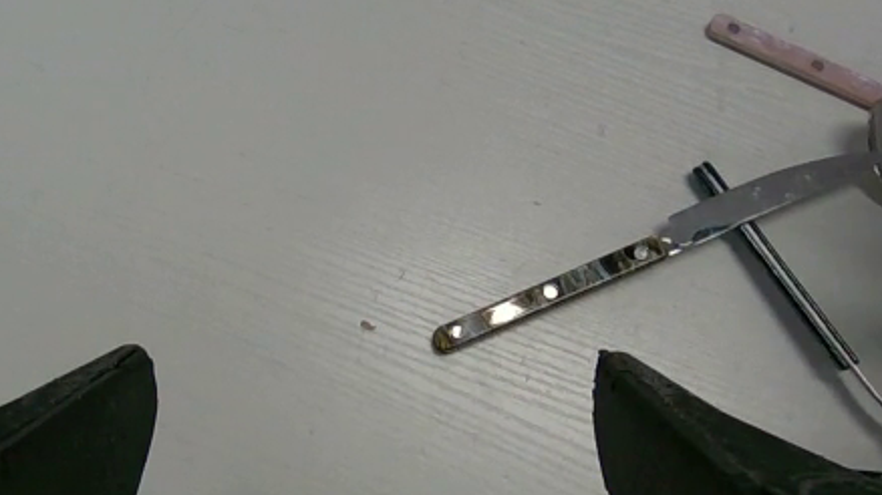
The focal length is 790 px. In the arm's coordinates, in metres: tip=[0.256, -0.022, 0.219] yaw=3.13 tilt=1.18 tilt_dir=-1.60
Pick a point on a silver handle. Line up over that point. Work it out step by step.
Silver handle: at (556, 292)
Where the gripper would land: (365, 453)
Gap right in the picture ≈ 0.086 m
Gap up in the picture ≈ 0.074 m
Picture right, in the arm's axes = (cos(yaw), sin(yaw)) = (cos(3.13), sin(3.13)) = (-1.000, 0.012)
Picture up, in the arm's axes = (-sin(yaw), cos(yaw)) = (-0.012, -1.000)
Move = gap right · picture right + gap up · picture up = 0.086 · (-1.000, 0.012) + 0.074 · (-0.012, -1.000) = (-0.087, -0.073) m
Goal = tip + move = (0.256, -0.022) + (-0.087, -0.073) = (0.169, -0.095) m
Length of the move = √((-0.087)² + (-0.073)²) = 0.114 m
Lined up already (within 0.02 m)? 0.114 ≥ 0.02, so no
